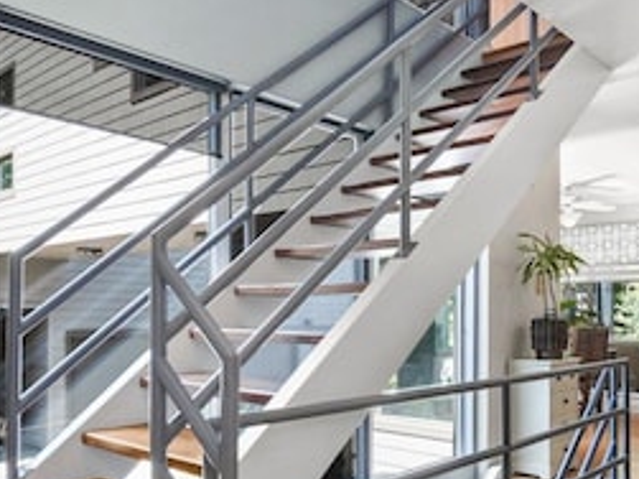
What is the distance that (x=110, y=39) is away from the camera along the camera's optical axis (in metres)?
3.18

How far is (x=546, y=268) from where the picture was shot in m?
4.85

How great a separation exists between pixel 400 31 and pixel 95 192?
2311mm

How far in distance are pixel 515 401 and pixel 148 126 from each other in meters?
3.17

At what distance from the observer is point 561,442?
190 inches

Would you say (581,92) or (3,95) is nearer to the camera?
(3,95)

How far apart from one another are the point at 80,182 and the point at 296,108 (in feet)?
4.24

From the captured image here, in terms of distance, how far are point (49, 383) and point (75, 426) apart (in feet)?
0.68

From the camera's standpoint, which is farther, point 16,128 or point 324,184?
point 16,128

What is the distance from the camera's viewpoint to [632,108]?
4.79 m

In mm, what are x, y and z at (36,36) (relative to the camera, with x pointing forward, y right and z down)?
(3080, -1116, -796)

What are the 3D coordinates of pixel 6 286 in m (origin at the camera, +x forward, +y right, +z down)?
(2.96, -1.24, 0.21)

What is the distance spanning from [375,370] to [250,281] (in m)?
1.20

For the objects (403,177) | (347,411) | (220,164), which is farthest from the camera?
(220,164)

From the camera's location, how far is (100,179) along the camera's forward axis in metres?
3.34

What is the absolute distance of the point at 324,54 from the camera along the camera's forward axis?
4157 mm

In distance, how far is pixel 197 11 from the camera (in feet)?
11.6

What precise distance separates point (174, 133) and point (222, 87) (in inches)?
14.2

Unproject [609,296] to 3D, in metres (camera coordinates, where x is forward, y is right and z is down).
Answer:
(8.22, 3.73, 0.74)

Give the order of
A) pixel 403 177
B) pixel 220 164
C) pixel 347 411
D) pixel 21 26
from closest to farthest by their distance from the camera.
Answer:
1. pixel 347 411
2. pixel 403 177
3. pixel 21 26
4. pixel 220 164

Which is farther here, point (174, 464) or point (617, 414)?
point (617, 414)

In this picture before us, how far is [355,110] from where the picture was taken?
4344 millimetres

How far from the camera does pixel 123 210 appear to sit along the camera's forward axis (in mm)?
3378
